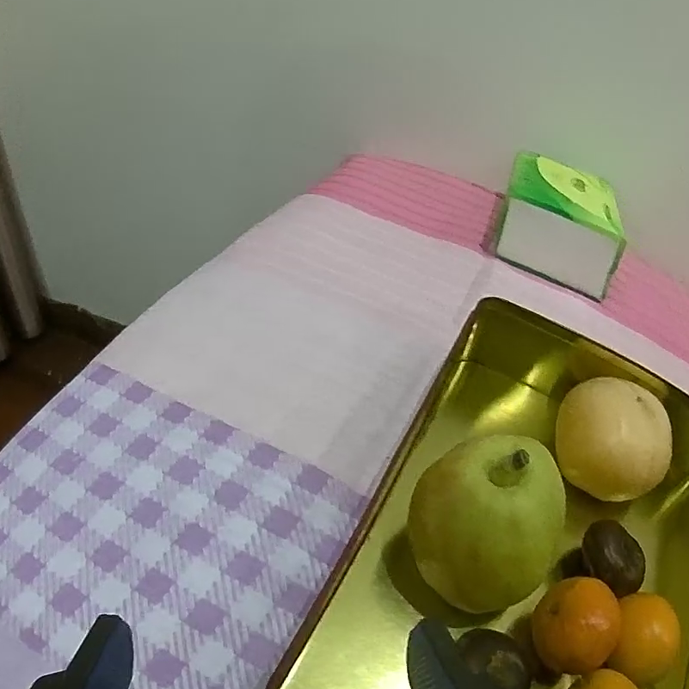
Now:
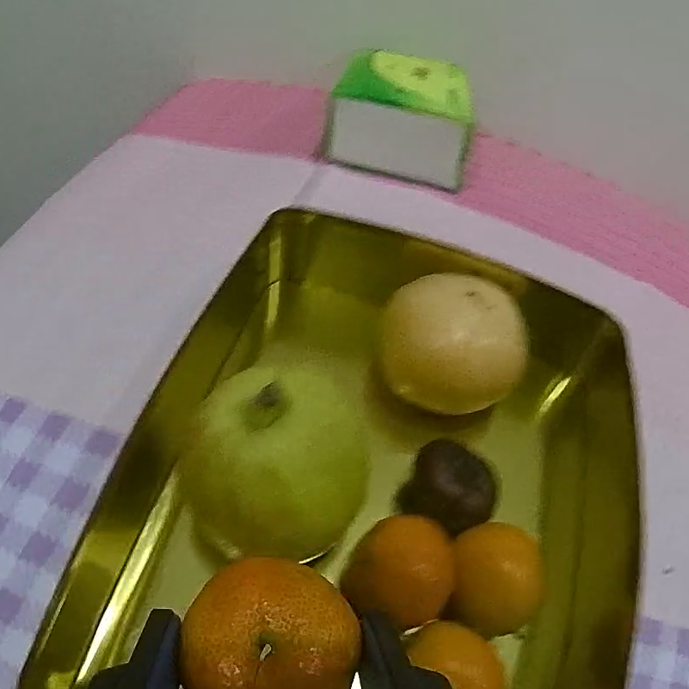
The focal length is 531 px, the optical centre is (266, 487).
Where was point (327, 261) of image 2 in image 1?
[512, 351]
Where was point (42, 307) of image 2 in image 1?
[245, 341]
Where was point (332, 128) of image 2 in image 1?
[502, 226]
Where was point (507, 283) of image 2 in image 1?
[657, 393]
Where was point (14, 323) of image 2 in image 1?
[216, 351]
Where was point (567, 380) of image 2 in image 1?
[687, 483]
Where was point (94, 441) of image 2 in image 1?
[304, 476]
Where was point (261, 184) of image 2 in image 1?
[438, 266]
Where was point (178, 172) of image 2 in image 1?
[363, 241]
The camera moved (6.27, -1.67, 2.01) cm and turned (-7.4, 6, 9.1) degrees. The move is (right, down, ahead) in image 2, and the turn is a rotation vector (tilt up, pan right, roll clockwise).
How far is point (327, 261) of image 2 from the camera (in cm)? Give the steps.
Match in image 1: (512, 351)
Lens distortion: too large to triangulate
Estimated depth ≈ 24.0 cm
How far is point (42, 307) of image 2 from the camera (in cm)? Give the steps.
Match in image 1: (245, 341)
Lens distortion: too large to triangulate
Estimated depth ≈ 25.5 cm
